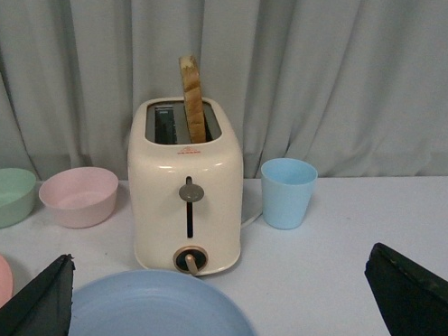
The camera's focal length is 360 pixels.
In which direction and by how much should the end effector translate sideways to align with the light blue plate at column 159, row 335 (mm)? Roughly 26mm to the left.
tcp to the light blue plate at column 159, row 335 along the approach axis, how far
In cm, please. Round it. About 16cm, forward only.
